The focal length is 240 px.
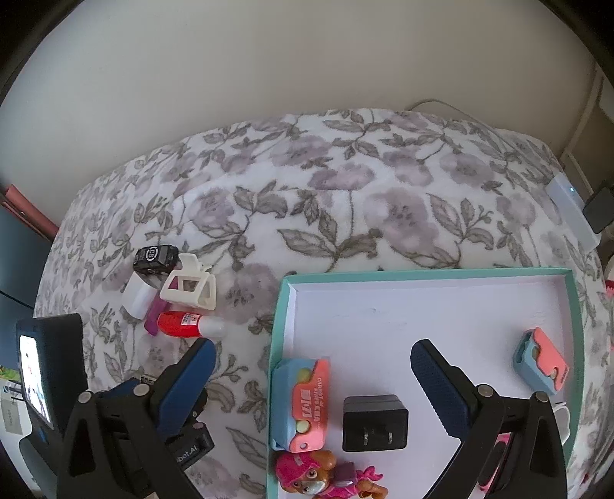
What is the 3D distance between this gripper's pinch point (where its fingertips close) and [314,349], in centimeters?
5.6

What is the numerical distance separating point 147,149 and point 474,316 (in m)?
0.654

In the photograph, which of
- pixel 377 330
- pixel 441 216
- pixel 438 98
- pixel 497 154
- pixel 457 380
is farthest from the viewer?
pixel 438 98

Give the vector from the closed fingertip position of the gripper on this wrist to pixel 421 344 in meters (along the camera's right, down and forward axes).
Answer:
(0.049, -0.003, -0.034)

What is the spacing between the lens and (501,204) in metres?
0.197

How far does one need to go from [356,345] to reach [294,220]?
132 mm

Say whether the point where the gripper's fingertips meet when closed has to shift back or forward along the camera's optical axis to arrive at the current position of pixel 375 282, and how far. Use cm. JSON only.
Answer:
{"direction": "forward", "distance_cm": 4.9}

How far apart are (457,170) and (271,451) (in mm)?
330

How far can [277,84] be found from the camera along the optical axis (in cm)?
28.8

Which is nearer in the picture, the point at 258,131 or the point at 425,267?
the point at 425,267

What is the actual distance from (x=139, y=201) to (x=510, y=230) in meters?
0.529

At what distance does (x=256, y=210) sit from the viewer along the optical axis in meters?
0.243

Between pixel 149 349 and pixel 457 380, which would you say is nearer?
pixel 457 380

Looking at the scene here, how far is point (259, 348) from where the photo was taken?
19.0cm

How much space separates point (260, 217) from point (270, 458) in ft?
0.726

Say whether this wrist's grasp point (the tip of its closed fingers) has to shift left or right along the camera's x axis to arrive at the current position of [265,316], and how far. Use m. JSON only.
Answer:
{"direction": "left", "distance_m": 0.041}

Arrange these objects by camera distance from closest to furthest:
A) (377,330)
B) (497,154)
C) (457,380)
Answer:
(457,380) → (377,330) → (497,154)

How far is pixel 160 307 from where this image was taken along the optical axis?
0.701ft

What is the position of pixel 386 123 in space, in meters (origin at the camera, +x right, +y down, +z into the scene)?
(0.104, -0.204, 0.270)

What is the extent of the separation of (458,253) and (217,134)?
392mm

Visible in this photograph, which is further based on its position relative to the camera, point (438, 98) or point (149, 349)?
point (438, 98)

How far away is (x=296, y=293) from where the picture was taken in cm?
19.8

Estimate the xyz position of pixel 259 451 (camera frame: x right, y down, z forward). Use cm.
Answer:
(-4.4, 15.3, 15.4)

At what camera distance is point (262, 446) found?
15.5 centimetres

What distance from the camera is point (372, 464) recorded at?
134 millimetres

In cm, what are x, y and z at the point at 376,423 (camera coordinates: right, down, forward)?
(3.6, 8.4, 10.7)

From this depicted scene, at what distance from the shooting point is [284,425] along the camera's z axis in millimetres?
133
